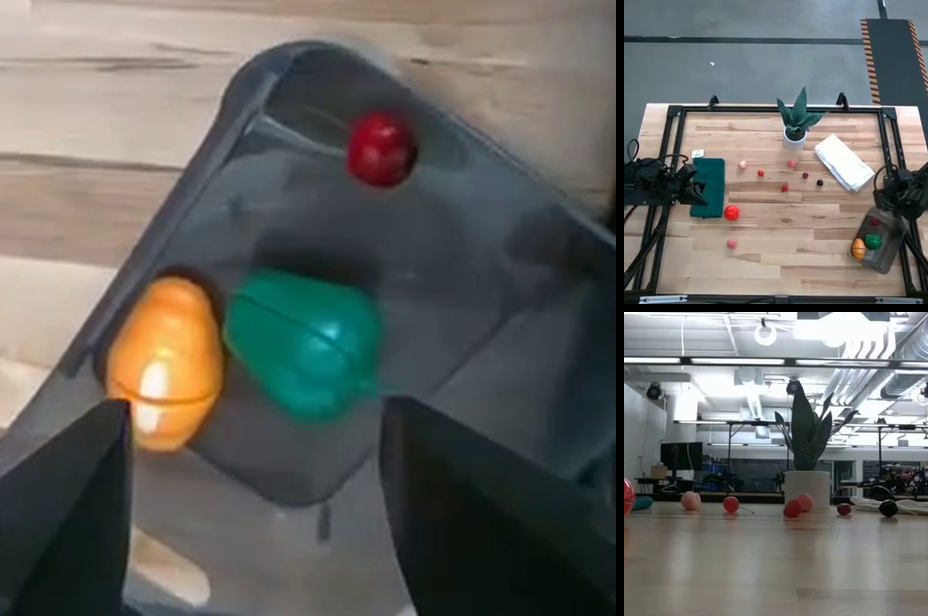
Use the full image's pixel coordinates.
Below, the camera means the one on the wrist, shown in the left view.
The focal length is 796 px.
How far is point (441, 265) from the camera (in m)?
0.288
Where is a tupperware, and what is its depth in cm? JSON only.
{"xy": [507, 270], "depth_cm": 28.4}
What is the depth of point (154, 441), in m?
0.308
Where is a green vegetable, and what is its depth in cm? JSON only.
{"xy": [304, 345], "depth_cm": 26.5}
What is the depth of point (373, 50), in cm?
26.3
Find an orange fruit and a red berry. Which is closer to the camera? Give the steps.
Orange fruit: at (164, 365), depth ≈ 29.2 cm
Red berry: at (377, 148), depth ≈ 25.2 cm
Depths: 25.2 < 29.2
Closer: red berry
